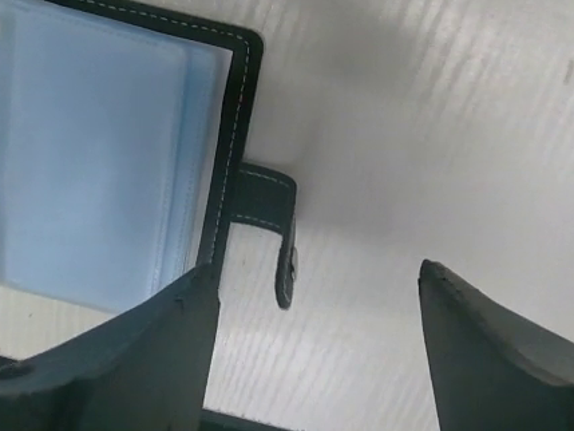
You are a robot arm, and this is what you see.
<question>If the camera had to dodge the card holder seen at (71, 122), which way should it dodge, left or right?
A: left B: right</question>
<answer>B</answer>
<question>To hide the card holder seen at (71, 122), which half of the photo should you cover, the right or left?
A: left B: right</question>
<answer>A</answer>
